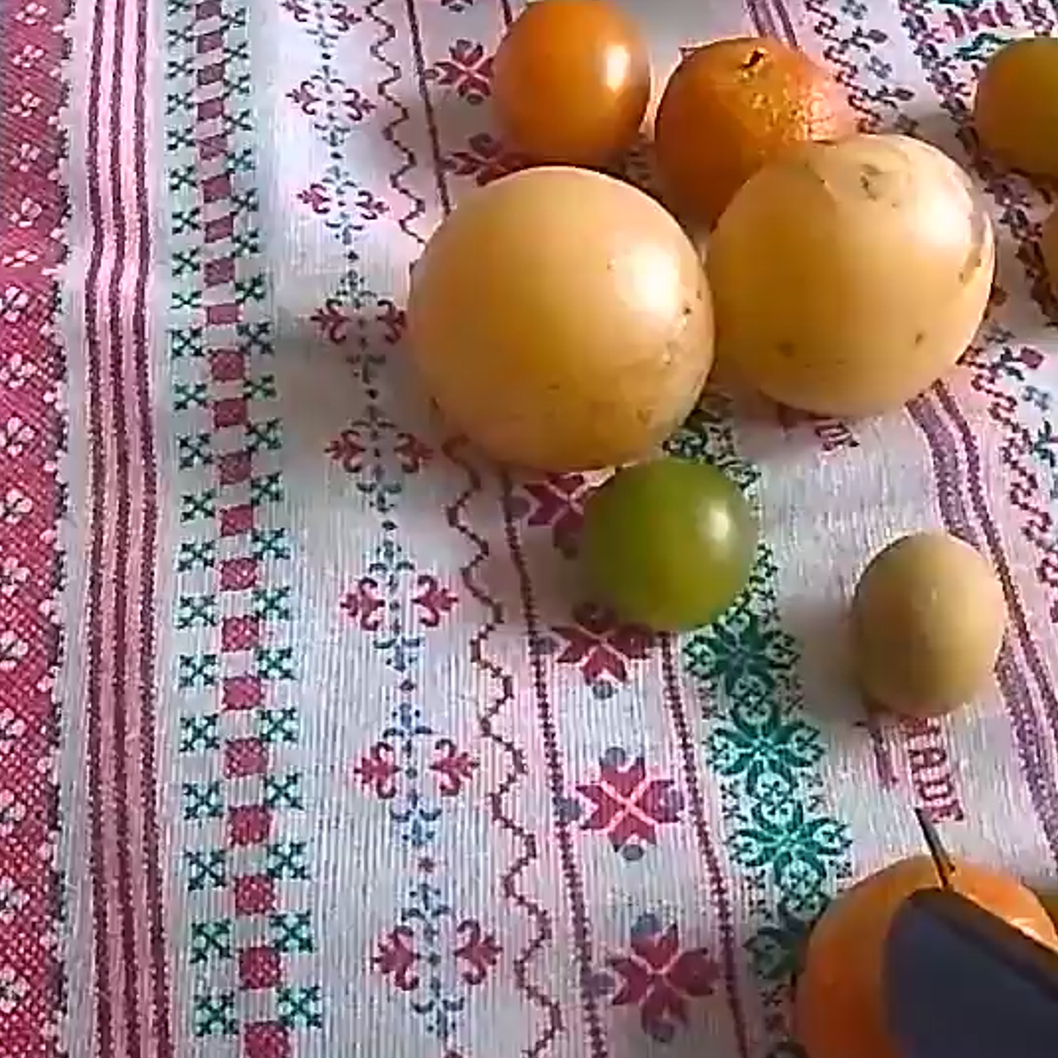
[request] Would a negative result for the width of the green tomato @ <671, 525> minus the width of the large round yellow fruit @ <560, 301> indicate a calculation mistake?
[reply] no
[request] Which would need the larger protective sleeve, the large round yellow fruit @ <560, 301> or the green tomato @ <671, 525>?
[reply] the large round yellow fruit
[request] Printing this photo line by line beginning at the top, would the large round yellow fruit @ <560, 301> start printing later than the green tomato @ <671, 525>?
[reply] no
